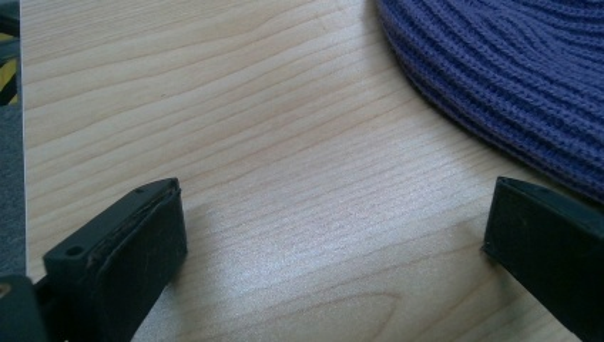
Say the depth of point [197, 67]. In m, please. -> about 0.132 meters
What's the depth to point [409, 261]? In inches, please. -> about 4.1 inches
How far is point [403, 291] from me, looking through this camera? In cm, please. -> about 10.1 centimeters
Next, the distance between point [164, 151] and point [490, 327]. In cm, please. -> about 12.8 centimeters
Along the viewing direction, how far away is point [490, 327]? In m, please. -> about 0.097 meters
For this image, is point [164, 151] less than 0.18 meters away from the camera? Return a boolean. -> true
